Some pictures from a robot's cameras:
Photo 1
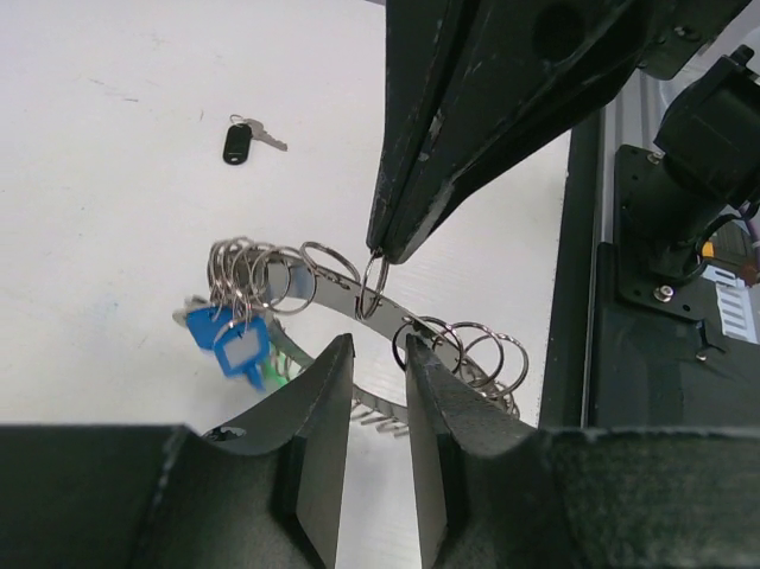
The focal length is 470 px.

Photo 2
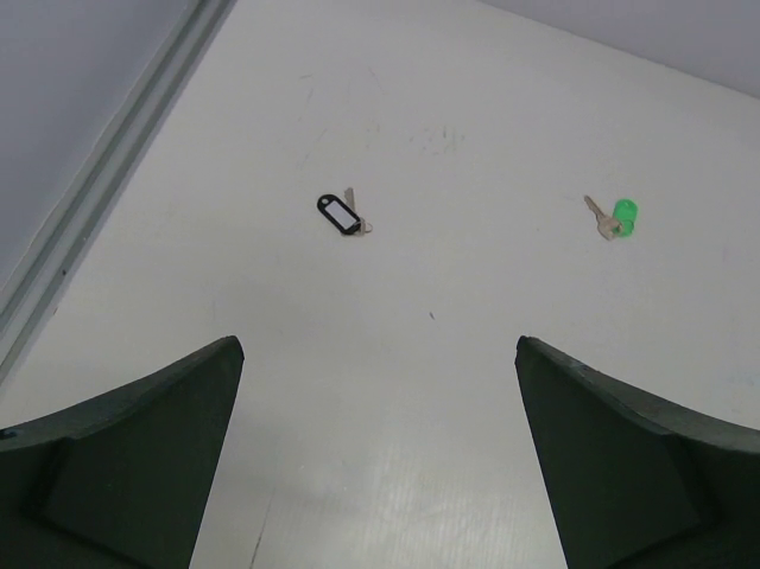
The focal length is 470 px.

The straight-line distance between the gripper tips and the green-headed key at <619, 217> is 424 mm.
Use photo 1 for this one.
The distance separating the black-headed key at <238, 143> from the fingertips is 328 mm.
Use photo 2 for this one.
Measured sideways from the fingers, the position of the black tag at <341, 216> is 37 mm to the left.
